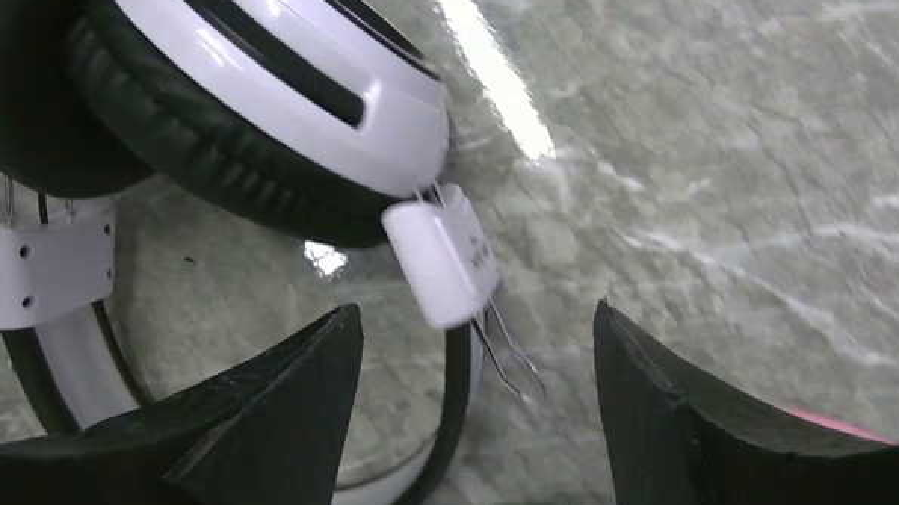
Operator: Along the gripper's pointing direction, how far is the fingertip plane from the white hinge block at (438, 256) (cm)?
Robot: Around 1.4 cm forward.
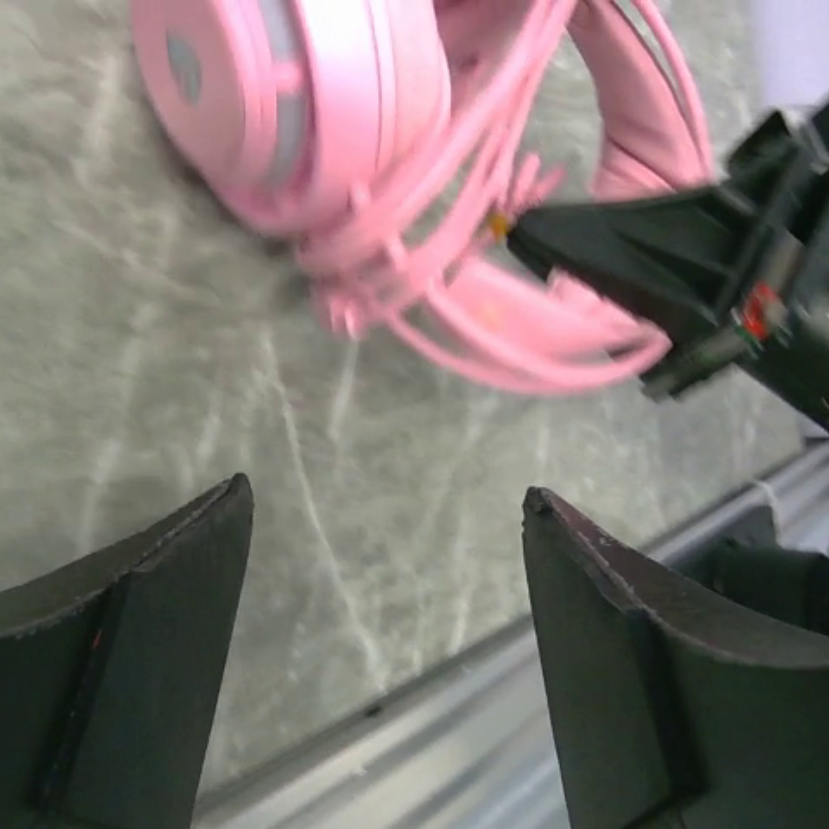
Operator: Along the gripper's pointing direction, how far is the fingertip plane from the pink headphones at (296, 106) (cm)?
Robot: Around 8.2 cm forward.
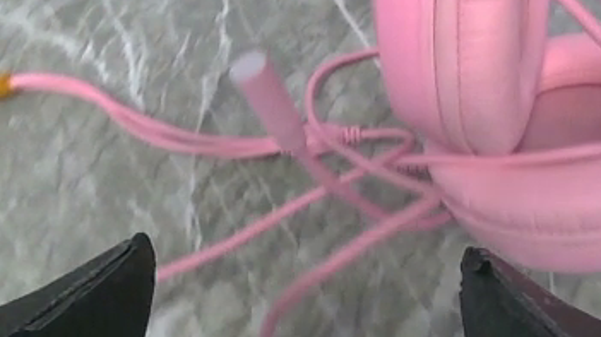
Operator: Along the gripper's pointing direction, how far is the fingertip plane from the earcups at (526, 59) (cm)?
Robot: Around 7.1 cm forward.
